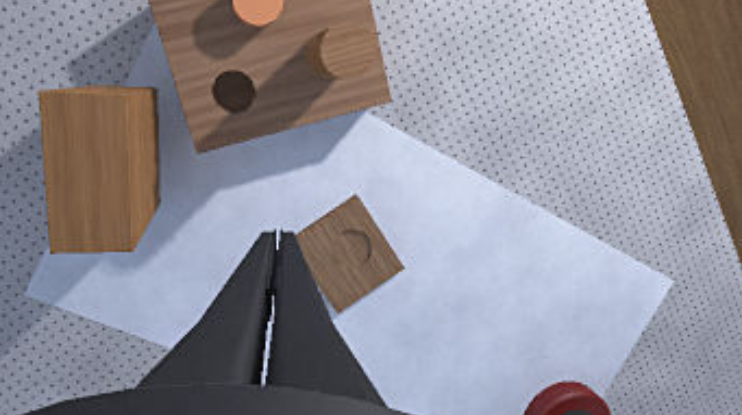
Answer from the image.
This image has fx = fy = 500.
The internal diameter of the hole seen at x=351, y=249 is 1.4 inches.
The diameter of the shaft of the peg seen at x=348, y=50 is 1.3 inches.
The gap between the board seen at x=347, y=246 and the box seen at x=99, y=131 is 4.2 inches.
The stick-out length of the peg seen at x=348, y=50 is 2.5 inches.
